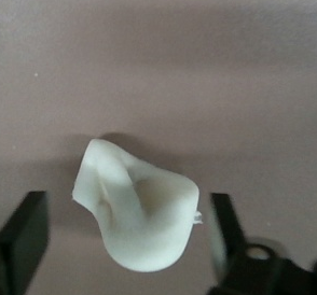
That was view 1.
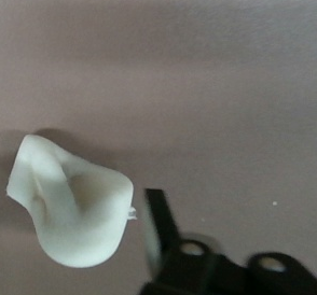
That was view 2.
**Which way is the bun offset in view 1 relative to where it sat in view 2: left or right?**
Right.

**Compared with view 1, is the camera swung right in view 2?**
Yes.

